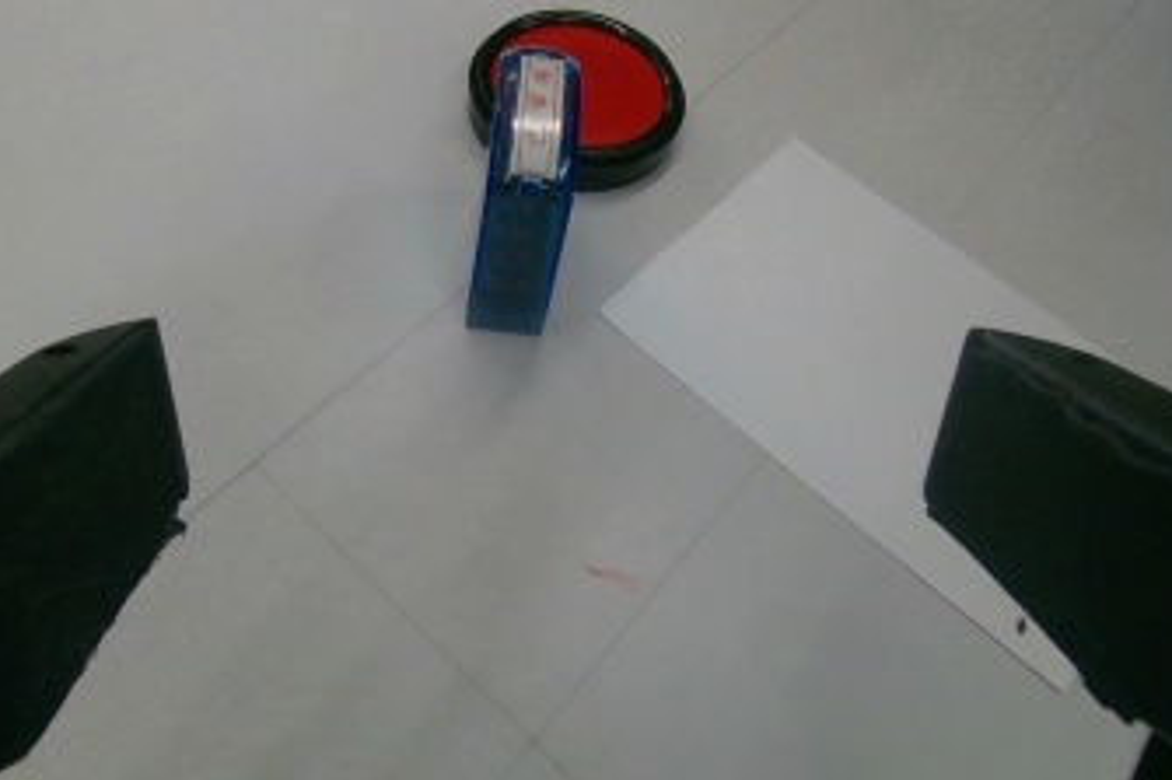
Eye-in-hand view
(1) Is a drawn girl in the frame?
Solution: No
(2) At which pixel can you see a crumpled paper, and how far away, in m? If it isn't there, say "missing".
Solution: missing
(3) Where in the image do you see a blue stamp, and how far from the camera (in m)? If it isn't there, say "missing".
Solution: (523,194), 0.166 metres
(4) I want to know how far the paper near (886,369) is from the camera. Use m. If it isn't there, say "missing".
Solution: 0.218 metres
